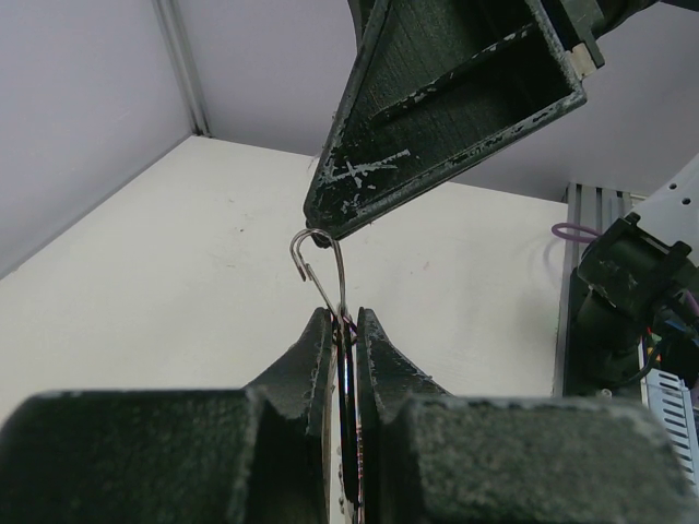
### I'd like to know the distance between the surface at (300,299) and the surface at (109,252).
11.8 inches

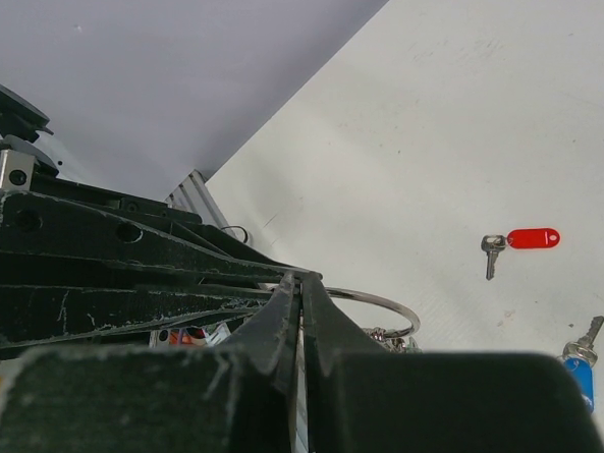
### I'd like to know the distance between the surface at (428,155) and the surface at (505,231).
6.1 inches

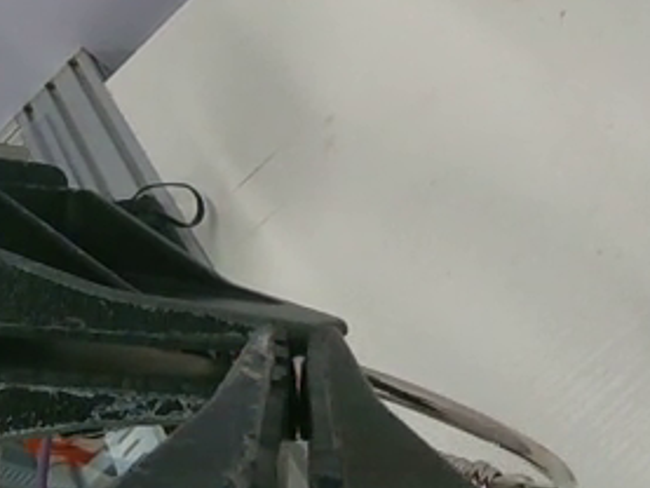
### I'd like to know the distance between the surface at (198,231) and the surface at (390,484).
22.3 inches

